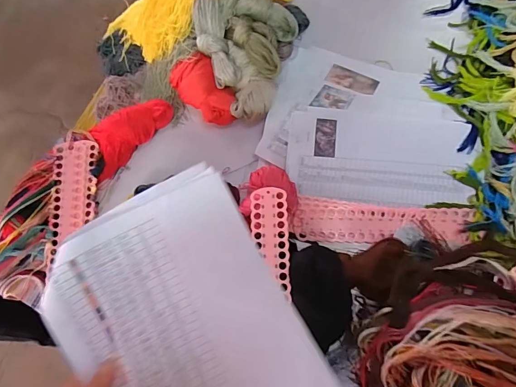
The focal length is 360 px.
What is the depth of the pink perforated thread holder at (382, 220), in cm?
59.4
